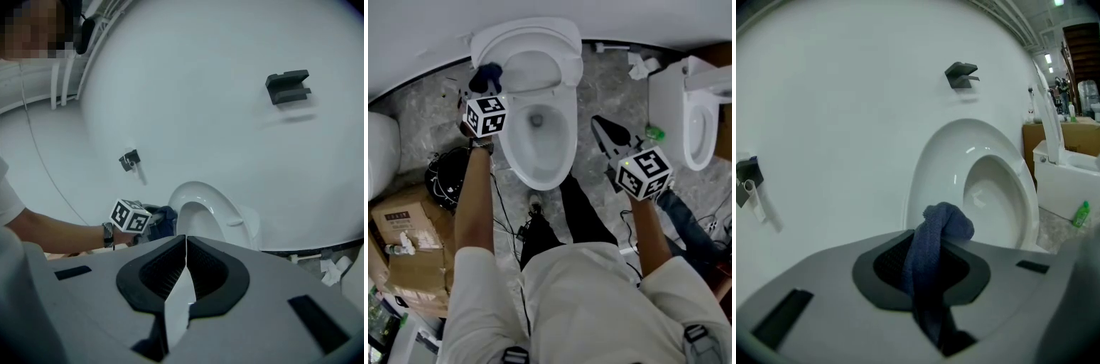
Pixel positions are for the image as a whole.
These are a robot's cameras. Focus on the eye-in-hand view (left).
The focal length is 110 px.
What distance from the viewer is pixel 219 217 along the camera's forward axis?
1.045 feet

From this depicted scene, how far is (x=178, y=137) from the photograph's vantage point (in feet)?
2.005

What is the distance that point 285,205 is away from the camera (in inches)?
16.73

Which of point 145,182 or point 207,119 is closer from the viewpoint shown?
point 207,119

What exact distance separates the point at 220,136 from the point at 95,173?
1.794m

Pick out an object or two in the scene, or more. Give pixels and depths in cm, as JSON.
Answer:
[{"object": "cloth", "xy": [163, 217], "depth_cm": 37.4}, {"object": "seat", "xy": [207, 207], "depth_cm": 33.3}]

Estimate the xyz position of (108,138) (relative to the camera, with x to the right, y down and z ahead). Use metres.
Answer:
(-0.826, -0.488, 1.032)

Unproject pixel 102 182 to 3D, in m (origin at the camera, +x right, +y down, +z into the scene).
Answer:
(-1.255, 0.002, 1.495)

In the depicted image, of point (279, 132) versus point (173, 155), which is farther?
point (173, 155)

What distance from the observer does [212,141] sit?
51.7 centimetres

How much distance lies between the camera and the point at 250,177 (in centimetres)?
48.5

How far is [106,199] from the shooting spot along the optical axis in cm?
151.2

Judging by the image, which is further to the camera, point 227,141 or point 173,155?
point 173,155

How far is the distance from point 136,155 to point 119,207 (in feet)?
2.320

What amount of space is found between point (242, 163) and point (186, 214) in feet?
1.199

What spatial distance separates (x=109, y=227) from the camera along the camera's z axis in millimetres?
254

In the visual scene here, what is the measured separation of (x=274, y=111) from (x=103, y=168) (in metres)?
1.946

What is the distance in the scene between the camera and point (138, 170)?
949 millimetres
